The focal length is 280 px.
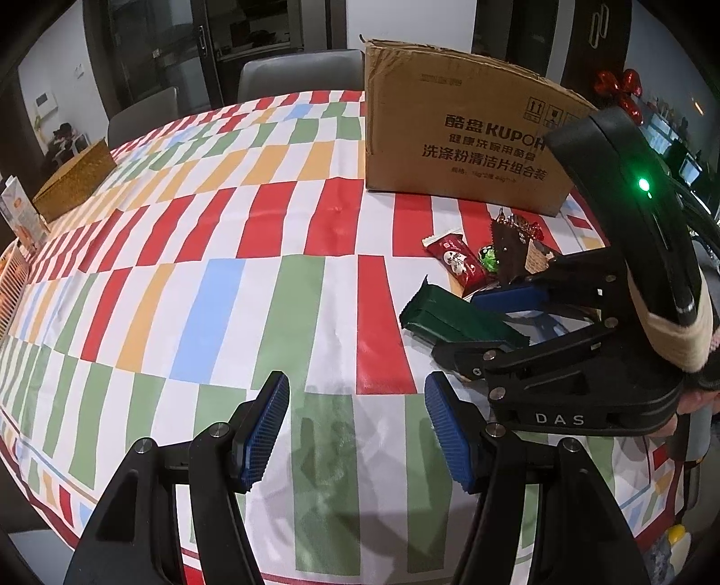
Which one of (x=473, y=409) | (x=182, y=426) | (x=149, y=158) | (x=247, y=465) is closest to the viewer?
(x=247, y=465)

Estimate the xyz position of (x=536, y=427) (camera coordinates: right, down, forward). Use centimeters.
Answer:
(6.8, 4.6, 8.1)

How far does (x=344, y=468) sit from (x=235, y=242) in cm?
20.7

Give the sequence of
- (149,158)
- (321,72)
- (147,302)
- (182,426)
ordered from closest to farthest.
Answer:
(182,426), (147,302), (149,158), (321,72)

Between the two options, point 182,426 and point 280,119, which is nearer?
point 182,426

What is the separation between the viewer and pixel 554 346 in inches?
3.71

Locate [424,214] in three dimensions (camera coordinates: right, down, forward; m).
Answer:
(0.064, -0.087, 0.249)

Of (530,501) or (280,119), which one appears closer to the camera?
(530,501)

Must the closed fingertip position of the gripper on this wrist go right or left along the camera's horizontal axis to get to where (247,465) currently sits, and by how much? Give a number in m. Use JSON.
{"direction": "left", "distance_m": 0.030}

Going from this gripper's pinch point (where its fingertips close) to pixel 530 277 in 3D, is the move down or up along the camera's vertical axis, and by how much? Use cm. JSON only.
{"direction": "up", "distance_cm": 5.3}

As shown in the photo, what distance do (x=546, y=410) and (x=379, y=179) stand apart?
243 millimetres

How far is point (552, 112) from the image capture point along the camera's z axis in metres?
0.151

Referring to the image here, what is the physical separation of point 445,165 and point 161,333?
0.291 meters

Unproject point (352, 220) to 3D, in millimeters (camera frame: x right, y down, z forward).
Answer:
(-4, -78, 244)

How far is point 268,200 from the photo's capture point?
0.873ft

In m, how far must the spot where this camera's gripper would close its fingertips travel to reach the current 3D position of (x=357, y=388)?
0.037

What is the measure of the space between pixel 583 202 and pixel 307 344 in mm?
423

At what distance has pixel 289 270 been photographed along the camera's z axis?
0.700 ft

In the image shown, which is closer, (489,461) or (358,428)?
(489,461)

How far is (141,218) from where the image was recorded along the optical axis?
27.1 cm

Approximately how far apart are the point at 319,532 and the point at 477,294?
18.2 centimetres

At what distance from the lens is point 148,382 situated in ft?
0.528

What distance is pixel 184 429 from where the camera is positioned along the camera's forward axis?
0.145 metres

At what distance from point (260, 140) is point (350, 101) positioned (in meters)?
0.231

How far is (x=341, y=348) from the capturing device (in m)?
0.178

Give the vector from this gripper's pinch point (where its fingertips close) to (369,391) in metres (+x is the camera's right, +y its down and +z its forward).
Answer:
(0.008, 0.017, 0.033)

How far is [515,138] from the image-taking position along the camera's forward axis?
0.612ft
